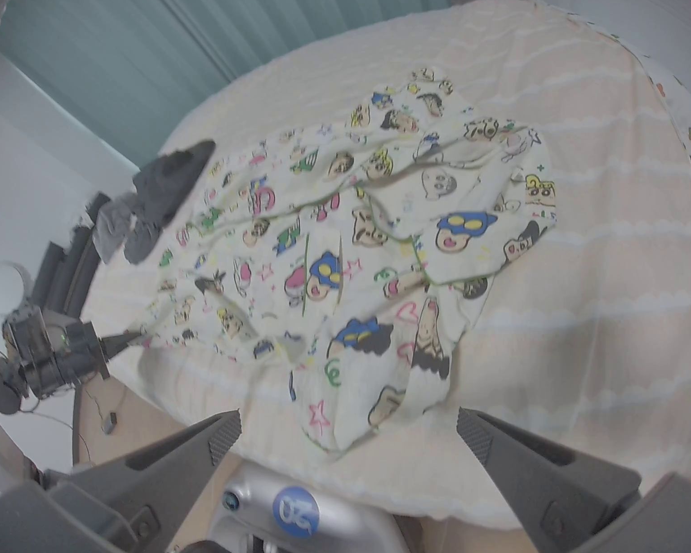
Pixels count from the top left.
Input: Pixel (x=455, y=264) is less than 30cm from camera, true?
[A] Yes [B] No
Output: [A]
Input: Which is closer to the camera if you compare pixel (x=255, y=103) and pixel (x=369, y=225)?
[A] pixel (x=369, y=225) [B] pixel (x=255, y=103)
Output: [A]
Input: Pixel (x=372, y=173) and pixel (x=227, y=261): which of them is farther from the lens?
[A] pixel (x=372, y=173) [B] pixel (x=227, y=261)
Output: [B]
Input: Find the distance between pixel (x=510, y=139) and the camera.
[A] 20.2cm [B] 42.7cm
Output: [A]
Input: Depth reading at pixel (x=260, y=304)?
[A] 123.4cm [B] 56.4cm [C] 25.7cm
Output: [C]
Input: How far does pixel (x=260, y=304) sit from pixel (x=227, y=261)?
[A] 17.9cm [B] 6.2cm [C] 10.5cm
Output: [C]
